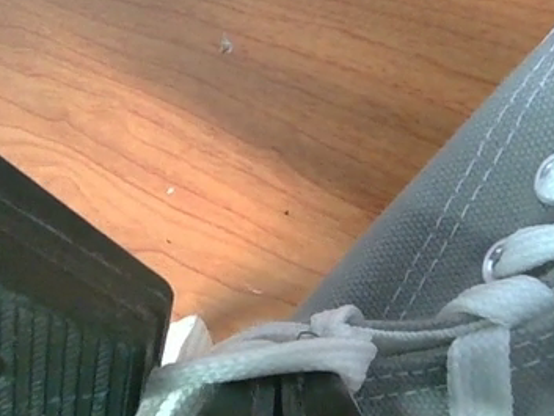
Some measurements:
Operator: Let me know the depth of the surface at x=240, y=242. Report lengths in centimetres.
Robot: 17.9 cm
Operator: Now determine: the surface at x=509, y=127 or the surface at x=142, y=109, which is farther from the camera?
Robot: The surface at x=142, y=109
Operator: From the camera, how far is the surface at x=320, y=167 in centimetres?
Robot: 16.8 cm
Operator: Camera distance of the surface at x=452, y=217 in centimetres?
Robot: 10.3 cm
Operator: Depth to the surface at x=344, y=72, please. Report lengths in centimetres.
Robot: 16.8 cm
